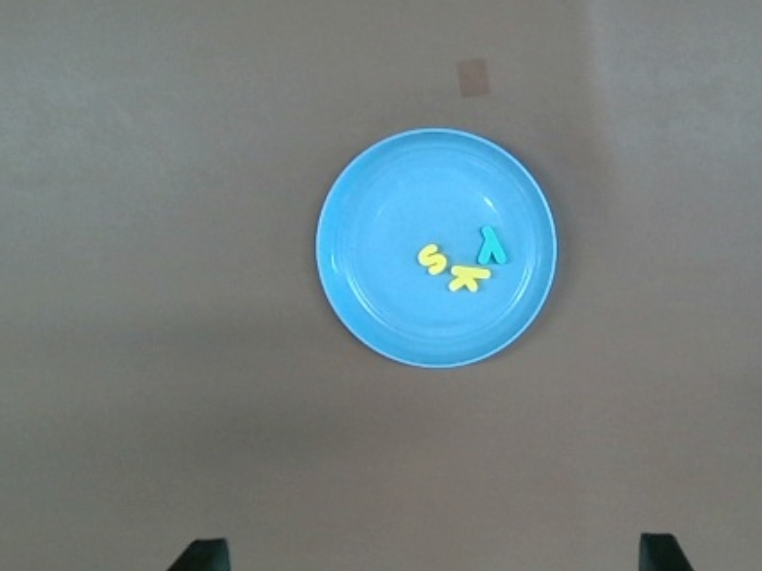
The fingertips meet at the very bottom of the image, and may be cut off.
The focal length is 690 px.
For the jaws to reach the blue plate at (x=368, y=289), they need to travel 8.7 cm left, 2.3 cm up and 43.1 cm forward.
